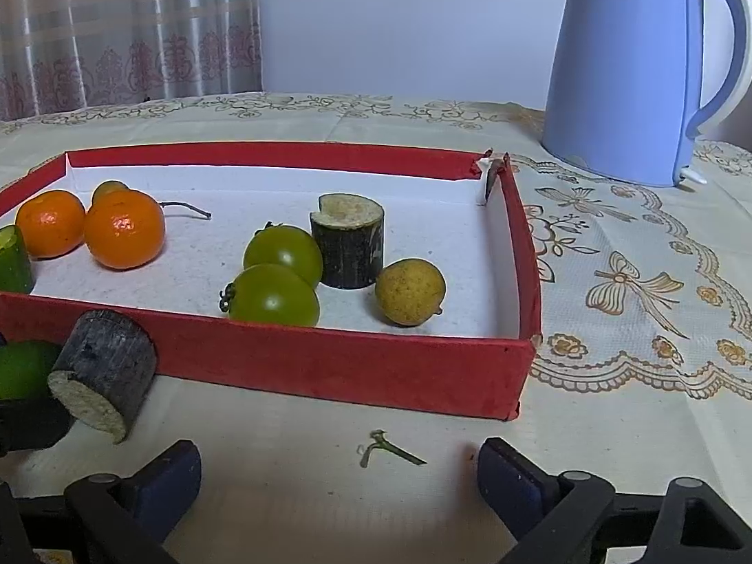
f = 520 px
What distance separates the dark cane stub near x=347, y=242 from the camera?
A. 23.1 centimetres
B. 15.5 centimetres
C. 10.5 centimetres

A. 23.1 centimetres

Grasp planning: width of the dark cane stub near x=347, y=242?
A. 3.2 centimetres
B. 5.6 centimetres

A. 3.2 centimetres

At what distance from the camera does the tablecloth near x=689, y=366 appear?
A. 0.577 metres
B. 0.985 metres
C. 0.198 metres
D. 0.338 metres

C. 0.198 metres

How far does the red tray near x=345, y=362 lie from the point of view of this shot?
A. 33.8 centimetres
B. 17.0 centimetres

B. 17.0 centimetres

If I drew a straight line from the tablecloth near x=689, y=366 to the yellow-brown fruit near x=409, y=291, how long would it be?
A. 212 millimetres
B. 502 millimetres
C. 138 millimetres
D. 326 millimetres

C. 138 millimetres

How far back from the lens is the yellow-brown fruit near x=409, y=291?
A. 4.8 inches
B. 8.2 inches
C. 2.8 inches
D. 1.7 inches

B. 8.2 inches

